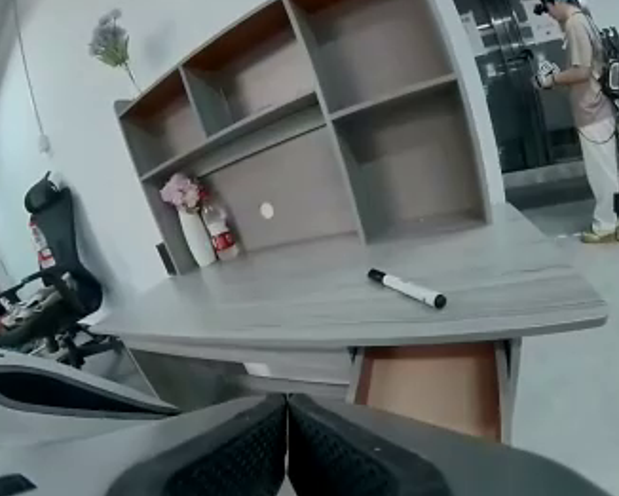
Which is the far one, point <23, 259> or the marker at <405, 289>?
Point <23, 259>.
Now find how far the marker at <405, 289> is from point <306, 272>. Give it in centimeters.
About 23.4 centimeters.
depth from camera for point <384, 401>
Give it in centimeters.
About 36.5 centimeters.
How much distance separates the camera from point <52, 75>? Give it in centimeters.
About 104.5 centimeters.
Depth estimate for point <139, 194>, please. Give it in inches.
About 41.5 inches.
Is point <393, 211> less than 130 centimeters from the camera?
Yes.
